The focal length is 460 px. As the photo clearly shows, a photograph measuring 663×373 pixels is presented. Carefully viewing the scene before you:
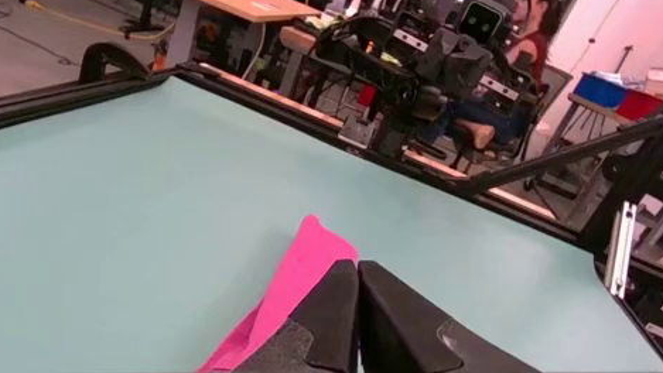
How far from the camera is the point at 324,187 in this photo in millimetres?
600

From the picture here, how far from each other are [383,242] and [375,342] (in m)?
0.443

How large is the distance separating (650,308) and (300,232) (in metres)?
0.666

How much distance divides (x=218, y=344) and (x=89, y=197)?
0.185m

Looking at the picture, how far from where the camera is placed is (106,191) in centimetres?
39.6

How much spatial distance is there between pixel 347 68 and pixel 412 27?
0.101 meters

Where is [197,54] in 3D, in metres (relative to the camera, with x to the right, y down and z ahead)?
(-0.664, -0.649, 2.247)

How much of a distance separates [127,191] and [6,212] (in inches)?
4.06

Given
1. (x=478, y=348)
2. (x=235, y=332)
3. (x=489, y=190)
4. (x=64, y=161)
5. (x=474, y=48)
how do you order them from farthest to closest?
(x=489, y=190) > (x=474, y=48) > (x=64, y=161) > (x=235, y=332) > (x=478, y=348)

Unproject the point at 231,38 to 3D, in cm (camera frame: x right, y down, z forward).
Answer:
(-53.4, -77.8, 242.2)

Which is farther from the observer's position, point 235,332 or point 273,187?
point 273,187

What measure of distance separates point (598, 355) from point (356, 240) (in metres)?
0.279

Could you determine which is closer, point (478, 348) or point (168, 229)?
point (478, 348)

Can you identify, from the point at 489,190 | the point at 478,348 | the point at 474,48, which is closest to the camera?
the point at 478,348

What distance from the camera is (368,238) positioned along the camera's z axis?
0.517 meters

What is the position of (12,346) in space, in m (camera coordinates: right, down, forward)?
(-0.171, 0.086, 0.232)

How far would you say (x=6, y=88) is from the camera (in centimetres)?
224.3

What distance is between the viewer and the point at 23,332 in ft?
0.795

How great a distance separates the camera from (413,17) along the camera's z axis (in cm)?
60.3

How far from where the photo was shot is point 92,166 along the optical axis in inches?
16.73

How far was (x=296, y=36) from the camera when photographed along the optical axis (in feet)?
6.554

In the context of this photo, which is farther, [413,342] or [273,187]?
[273,187]

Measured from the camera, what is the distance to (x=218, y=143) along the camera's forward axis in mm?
588
